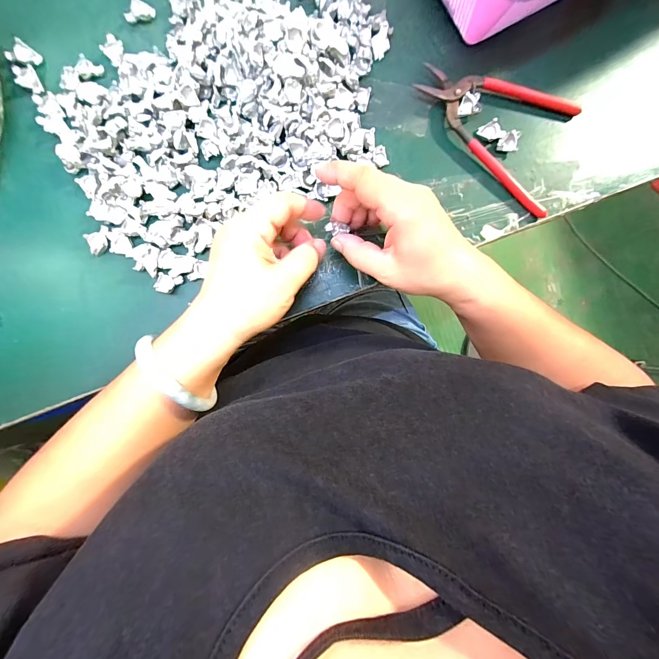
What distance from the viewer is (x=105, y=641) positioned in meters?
0.107

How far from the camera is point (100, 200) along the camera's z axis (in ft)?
0.828

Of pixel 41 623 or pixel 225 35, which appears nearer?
pixel 41 623

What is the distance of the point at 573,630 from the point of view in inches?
4.00

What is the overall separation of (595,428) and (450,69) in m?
0.318

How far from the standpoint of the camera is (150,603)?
11.4cm

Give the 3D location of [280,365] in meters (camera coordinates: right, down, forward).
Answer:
(-0.043, 0.032, 0.271)

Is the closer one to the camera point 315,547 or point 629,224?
point 315,547

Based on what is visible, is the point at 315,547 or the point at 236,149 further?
the point at 236,149

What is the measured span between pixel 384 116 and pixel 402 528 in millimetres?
317

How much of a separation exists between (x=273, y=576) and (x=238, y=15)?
0.390 metres

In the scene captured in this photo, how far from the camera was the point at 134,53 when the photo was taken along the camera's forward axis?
0.259 m

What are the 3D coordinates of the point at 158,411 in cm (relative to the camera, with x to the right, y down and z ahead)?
(-11.1, 5.3, 19.7)

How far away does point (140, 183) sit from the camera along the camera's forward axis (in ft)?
0.833

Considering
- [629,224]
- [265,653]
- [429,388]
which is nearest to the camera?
[265,653]

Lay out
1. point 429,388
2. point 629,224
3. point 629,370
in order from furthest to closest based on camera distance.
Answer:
point 629,224 > point 629,370 > point 429,388

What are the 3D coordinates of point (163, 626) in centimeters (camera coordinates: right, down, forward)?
(-5.9, 10.6, 10.8)

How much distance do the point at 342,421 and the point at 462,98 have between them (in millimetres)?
301

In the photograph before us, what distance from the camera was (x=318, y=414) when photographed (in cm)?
17.0

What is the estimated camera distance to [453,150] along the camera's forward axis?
0.280 m

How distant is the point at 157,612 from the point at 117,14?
42.8 cm

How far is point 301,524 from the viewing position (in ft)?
0.425
